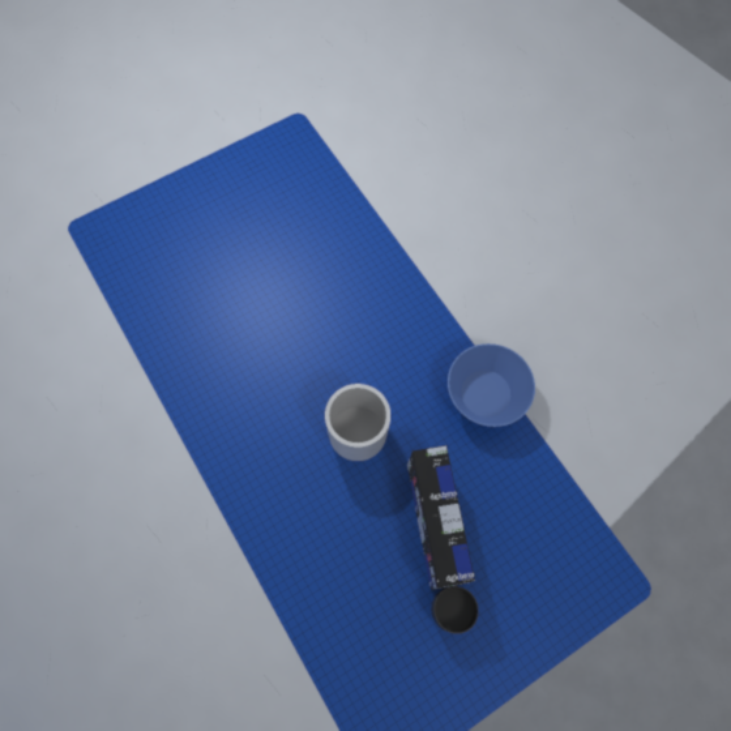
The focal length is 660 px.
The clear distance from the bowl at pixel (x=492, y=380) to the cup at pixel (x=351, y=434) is 2.6 inches.
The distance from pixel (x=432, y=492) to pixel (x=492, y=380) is 6.4 inches.
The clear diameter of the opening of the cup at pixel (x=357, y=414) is 2.1 inches.
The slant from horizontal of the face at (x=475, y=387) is 0 deg.
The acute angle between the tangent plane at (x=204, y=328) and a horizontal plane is 0 deg.
